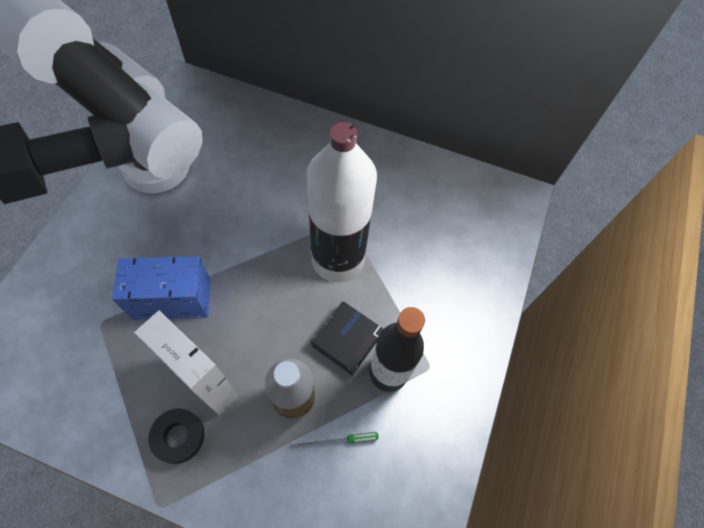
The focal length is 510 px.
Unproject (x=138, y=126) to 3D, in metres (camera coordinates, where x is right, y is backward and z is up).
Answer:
(-0.267, -0.638, 0.173)

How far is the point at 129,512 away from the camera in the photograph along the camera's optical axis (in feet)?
4.394

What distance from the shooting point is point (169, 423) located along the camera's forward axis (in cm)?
70.1

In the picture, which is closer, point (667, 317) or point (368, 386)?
point (667, 317)

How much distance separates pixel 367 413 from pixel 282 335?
0.174 m

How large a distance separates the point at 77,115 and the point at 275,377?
1.750 m

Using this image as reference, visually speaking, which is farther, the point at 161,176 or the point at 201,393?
the point at 161,176

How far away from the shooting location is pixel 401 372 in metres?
0.649

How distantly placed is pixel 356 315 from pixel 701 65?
7.383 feet

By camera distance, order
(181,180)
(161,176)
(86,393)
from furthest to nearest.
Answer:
(181,180) → (86,393) → (161,176)

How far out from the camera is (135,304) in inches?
28.63

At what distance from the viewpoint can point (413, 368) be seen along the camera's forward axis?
0.649 metres

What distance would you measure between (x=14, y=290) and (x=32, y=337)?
8.9 cm

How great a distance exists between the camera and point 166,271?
730 mm

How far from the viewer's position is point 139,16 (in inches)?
85.11

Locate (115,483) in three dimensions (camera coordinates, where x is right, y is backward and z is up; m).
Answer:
(-0.317, -0.683, -0.295)

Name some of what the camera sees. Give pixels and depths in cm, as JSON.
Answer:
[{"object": "box", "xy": [347, 338], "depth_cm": 75.7}, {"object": "bottle", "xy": [290, 388], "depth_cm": 62.0}]

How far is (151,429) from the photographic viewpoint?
697 millimetres
